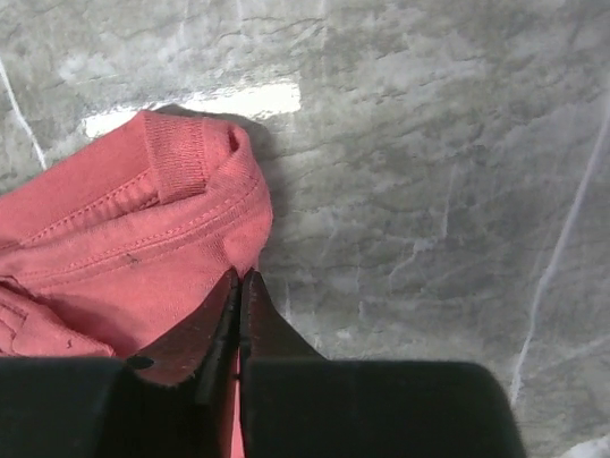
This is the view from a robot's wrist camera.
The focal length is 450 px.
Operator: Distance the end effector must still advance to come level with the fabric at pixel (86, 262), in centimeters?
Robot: approximately 0.9 cm
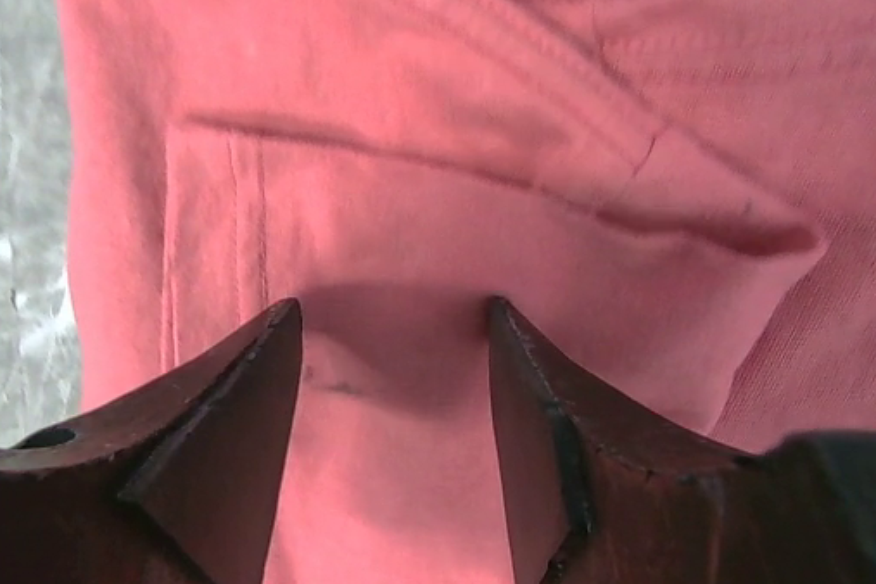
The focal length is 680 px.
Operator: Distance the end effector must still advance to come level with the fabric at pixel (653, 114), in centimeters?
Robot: approximately 2.4 cm
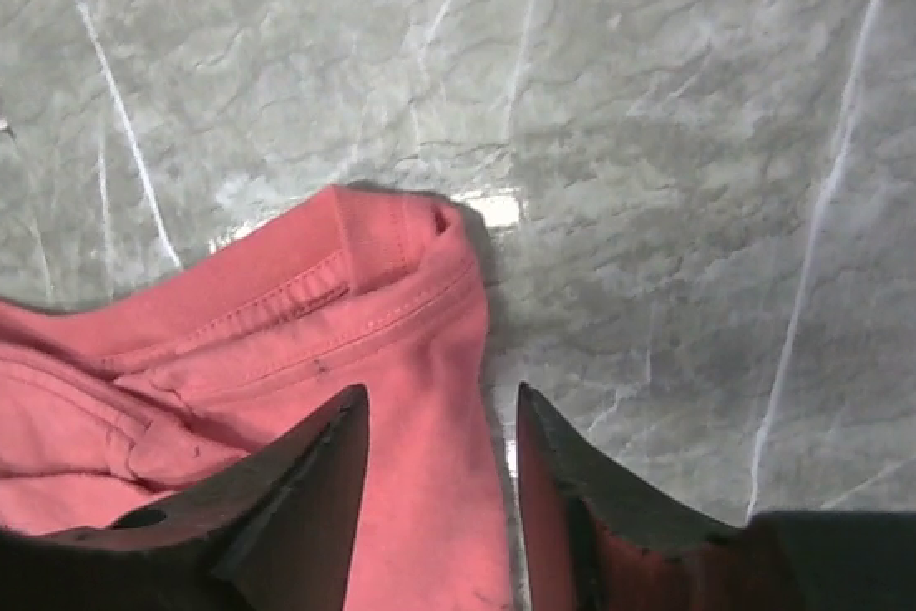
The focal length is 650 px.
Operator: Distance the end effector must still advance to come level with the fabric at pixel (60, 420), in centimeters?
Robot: approximately 2.6 cm
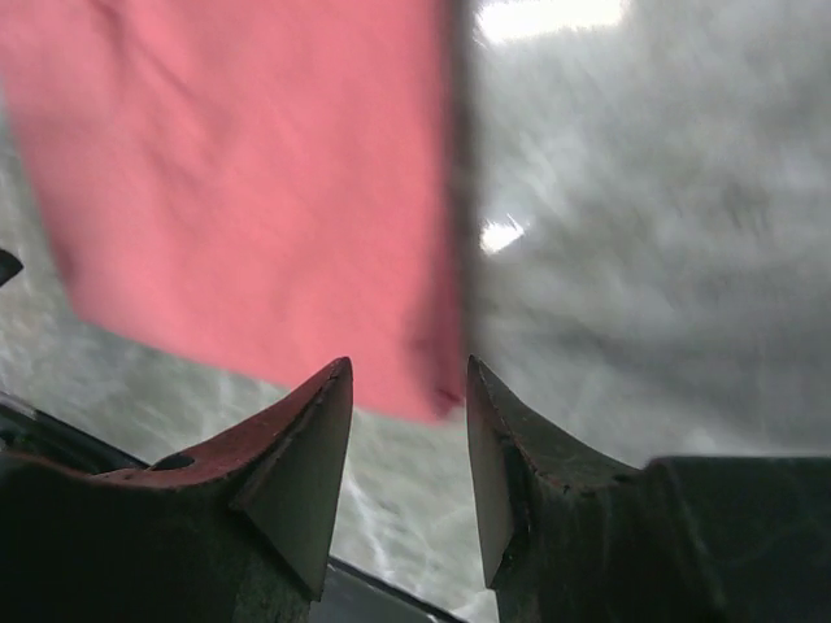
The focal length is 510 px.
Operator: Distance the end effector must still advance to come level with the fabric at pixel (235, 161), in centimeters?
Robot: approximately 7.9 cm
